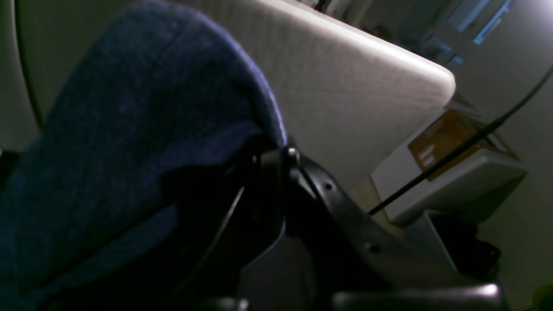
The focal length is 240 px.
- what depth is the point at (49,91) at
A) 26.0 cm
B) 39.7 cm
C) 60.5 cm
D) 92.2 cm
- B
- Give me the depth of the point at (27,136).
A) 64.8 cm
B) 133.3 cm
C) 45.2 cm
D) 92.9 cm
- C
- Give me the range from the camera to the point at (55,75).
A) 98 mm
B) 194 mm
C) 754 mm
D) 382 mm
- D
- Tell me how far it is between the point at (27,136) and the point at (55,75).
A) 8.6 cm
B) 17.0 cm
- B
